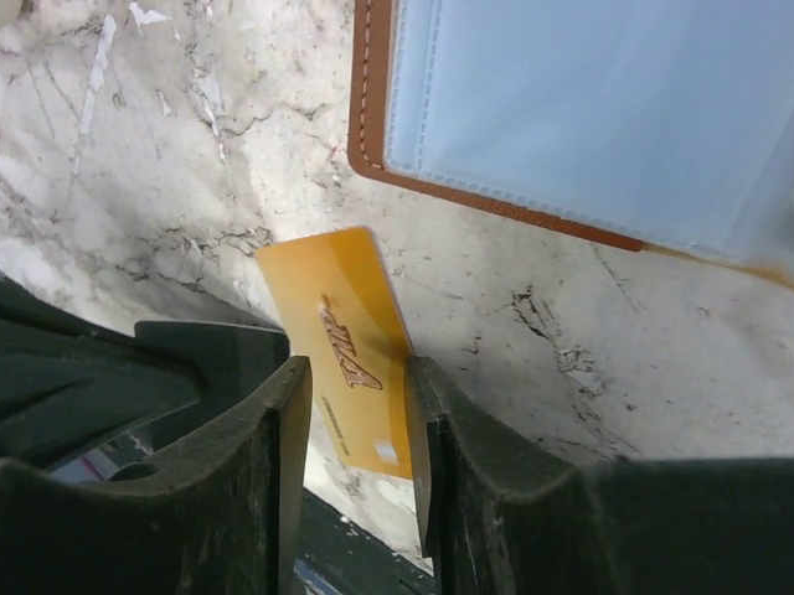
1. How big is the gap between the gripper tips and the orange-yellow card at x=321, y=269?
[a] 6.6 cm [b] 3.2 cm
b
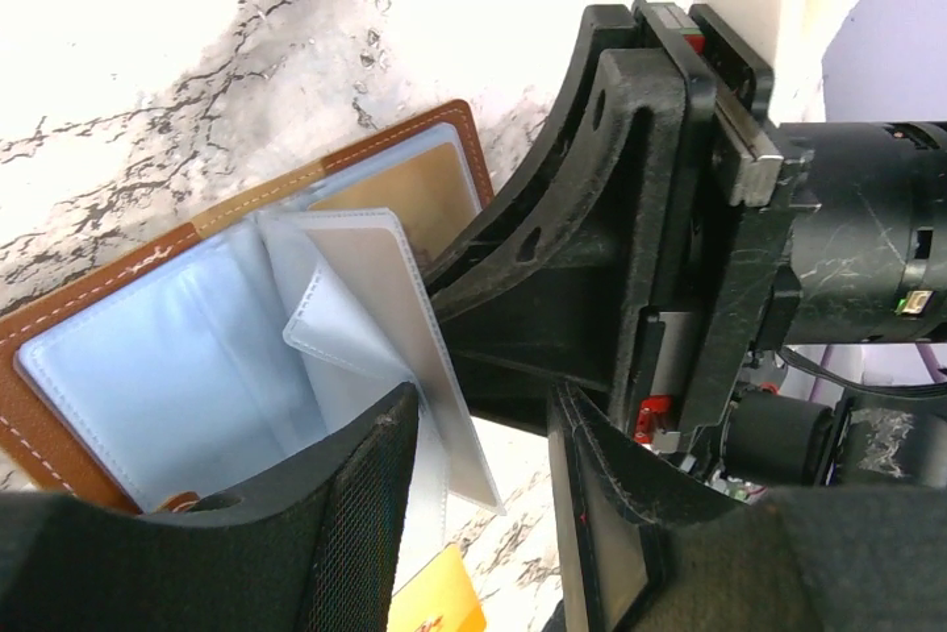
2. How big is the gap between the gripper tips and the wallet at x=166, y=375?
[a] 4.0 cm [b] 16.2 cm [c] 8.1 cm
c
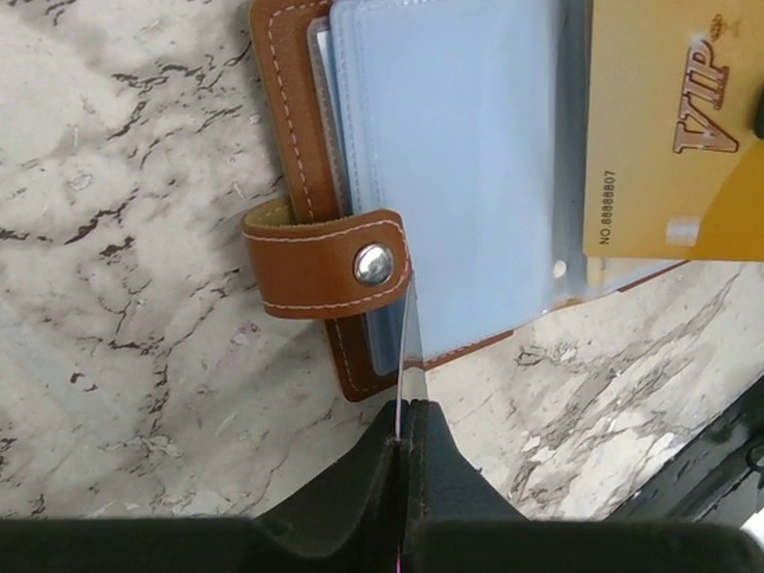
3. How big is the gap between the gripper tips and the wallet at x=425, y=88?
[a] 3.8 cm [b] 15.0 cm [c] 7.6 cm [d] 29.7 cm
c
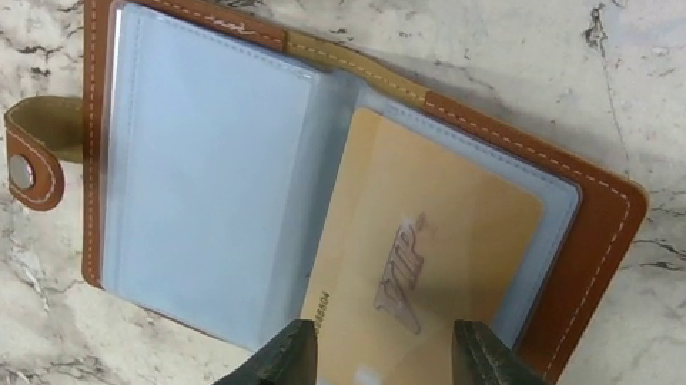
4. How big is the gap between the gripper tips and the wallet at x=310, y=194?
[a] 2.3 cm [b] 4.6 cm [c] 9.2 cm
b
